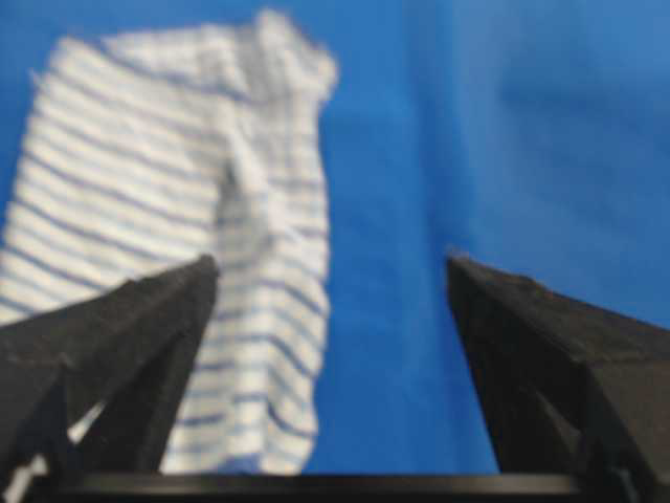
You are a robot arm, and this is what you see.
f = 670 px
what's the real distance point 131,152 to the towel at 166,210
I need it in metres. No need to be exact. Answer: 0.04 m
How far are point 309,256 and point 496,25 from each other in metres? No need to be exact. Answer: 0.21 m
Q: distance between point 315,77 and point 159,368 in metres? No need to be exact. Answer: 0.32 m
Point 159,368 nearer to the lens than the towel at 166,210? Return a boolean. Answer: True
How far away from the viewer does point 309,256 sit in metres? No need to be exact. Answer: 0.39 m
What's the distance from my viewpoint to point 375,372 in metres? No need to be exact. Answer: 0.37 m
